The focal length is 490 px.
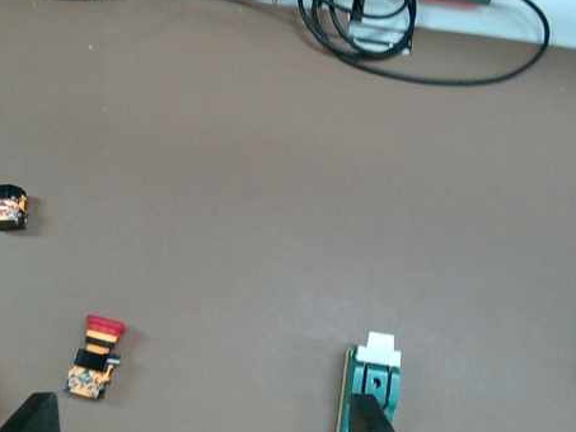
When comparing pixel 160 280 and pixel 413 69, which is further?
pixel 413 69

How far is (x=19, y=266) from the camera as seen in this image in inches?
19.46

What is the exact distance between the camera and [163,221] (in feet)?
1.715

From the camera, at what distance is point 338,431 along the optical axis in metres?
0.451

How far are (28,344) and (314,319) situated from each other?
28.9 cm

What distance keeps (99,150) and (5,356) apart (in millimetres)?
241

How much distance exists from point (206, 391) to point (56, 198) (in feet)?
0.873

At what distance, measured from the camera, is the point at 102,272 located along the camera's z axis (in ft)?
1.635

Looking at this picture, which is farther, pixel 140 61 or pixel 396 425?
pixel 140 61

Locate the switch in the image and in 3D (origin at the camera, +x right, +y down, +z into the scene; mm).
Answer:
[378,383], at (80, 150, 441)

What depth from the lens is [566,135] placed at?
59.1 centimetres

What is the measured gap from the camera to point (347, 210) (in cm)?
54.1

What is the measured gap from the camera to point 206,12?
2.046 ft

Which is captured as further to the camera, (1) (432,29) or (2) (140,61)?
(1) (432,29)

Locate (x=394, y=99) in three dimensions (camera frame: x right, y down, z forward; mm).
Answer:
(123, -135, 594)

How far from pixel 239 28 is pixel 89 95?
20.1 centimetres

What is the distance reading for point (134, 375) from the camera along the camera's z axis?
0.464m

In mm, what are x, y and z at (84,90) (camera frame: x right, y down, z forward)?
(-243, -149, 575)
